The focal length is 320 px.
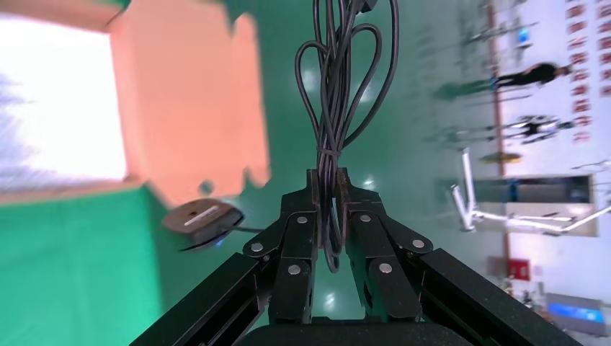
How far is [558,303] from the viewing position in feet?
13.705

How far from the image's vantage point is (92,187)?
0.424 m

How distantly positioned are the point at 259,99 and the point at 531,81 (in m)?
5.050

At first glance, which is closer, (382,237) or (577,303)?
(382,237)

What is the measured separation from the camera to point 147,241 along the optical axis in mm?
490

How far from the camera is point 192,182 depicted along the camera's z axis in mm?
489

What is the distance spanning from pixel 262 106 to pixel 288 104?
7.7cm

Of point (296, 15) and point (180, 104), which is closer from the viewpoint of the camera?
point (180, 104)

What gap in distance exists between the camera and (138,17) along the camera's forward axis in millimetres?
433

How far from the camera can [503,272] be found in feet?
15.250

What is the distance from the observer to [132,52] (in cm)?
42.8

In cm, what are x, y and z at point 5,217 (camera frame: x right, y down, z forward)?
(-35.3, 4.8, 36.4)

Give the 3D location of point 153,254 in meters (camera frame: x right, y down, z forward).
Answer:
(-0.245, 0.123, 0.497)

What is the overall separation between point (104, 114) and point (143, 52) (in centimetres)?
10.3

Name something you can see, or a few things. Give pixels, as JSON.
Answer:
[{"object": "bundled cord", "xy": [338, 93]}, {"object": "mouse", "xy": [202, 220]}]

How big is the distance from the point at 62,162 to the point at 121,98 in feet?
0.380

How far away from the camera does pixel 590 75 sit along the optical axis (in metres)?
3.939

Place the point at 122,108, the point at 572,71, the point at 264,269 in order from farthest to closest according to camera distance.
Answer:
the point at 572,71 → the point at 122,108 → the point at 264,269
